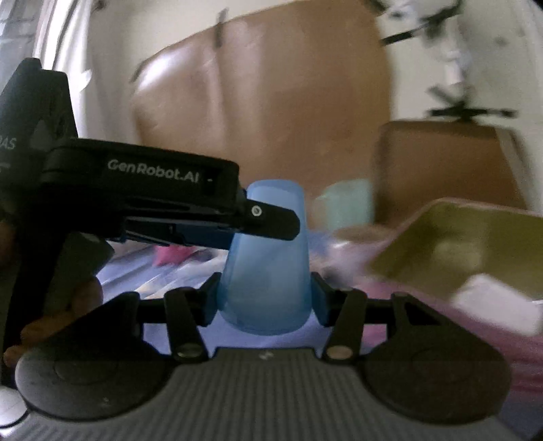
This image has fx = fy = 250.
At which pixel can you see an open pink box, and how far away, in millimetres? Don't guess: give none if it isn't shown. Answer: (x=457, y=244), 329 millimeters
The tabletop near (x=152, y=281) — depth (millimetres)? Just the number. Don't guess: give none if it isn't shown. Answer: 346
